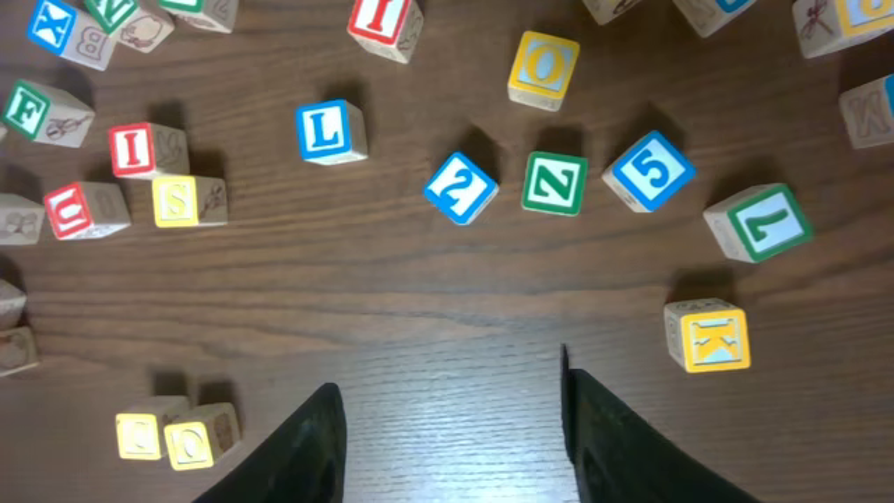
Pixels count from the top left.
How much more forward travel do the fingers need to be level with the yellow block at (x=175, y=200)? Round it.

7in

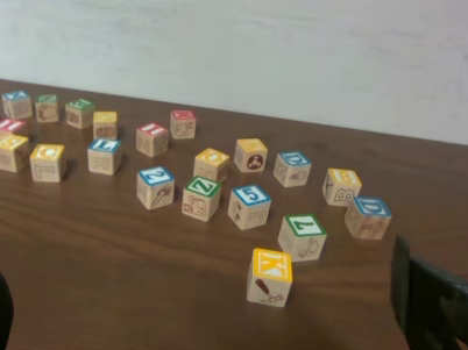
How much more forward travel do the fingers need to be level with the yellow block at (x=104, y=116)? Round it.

16in

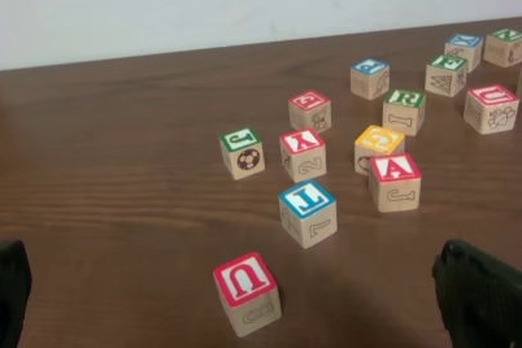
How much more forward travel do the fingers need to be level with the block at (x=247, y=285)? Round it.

4in

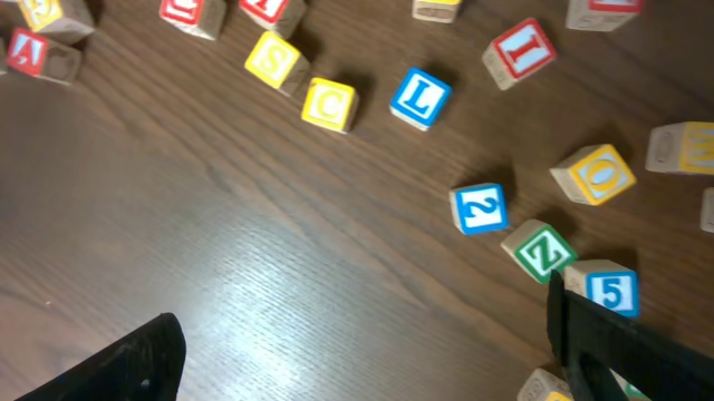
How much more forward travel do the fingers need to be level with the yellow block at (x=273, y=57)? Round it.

8in

